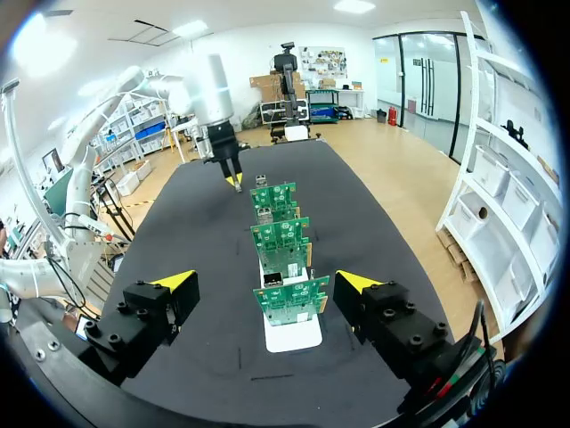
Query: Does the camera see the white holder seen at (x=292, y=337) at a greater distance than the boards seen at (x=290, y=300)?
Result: yes
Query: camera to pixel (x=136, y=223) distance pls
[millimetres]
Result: 1779
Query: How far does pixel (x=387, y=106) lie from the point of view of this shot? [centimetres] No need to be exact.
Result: 341
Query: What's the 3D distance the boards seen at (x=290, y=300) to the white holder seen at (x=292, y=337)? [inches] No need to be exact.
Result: 4
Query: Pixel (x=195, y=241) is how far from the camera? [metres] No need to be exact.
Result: 0.41
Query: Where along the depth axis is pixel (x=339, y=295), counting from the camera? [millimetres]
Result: 94
